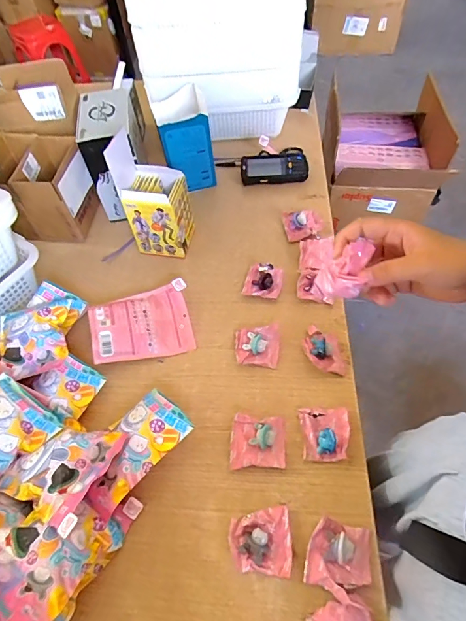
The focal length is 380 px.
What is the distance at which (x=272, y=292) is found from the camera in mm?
701

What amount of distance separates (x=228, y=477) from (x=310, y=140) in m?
0.818

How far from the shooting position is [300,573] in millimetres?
467

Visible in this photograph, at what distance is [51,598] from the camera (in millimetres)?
392

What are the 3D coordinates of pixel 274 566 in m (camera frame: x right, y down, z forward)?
(0.051, 0.311, 0.466)

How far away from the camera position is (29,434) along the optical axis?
20.56 inches

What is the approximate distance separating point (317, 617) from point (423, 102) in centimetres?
136.4

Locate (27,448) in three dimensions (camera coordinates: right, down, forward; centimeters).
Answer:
(-27.4, 18.4, 51.2)

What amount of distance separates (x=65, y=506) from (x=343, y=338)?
47.1cm

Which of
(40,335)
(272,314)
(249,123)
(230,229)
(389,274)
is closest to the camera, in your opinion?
(389,274)

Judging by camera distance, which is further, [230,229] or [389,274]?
[230,229]

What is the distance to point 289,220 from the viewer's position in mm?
798

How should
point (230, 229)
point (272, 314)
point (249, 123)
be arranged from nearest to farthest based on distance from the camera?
1. point (272, 314)
2. point (230, 229)
3. point (249, 123)

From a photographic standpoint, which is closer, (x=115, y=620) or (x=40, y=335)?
(x=115, y=620)

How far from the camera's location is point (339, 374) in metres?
0.613

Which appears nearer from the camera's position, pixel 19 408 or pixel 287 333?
pixel 19 408

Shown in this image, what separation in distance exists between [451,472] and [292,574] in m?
0.230

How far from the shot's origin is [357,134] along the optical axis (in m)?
1.300

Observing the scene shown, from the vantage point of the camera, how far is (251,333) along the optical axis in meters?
0.637

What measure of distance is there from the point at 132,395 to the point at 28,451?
0.528 ft

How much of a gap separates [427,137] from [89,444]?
4.537ft

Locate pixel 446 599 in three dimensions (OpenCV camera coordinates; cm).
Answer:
(18.3, 24.9, 32.9)

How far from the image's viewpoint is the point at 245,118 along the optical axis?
918 mm
